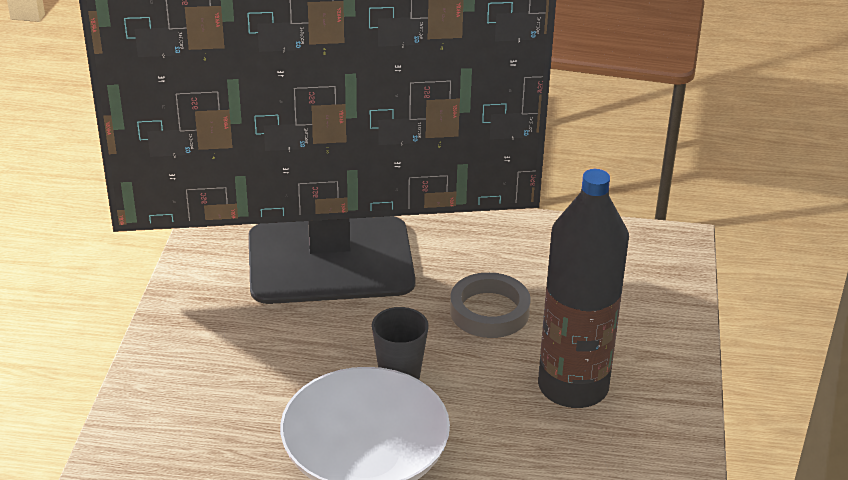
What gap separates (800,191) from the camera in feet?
12.031

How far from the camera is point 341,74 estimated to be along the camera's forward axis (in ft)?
5.729

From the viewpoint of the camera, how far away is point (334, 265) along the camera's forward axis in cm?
190.4

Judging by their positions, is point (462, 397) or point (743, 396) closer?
point (462, 397)

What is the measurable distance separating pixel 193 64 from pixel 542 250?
0.553m

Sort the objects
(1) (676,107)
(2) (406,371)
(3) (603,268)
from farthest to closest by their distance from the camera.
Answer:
(1) (676,107) → (2) (406,371) → (3) (603,268)

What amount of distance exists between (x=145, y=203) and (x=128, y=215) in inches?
1.16

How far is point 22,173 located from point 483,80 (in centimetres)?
220.3

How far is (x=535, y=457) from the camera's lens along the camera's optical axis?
164.4 centimetres

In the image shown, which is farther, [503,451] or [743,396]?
[743,396]

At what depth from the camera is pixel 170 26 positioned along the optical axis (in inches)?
66.09

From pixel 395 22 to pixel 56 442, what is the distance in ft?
5.123

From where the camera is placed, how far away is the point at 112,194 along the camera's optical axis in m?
1.816

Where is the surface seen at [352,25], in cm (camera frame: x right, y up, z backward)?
(-8.6, 25.9, -170.6)

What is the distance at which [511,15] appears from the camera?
5.654 ft

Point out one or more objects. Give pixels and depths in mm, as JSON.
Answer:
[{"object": "monitor", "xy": [318, 125], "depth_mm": 1788}, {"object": "bowl", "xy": [365, 426], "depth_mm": 1673}]

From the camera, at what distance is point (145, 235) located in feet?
11.397

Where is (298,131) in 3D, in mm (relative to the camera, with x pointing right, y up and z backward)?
(-159, 137, -1790)
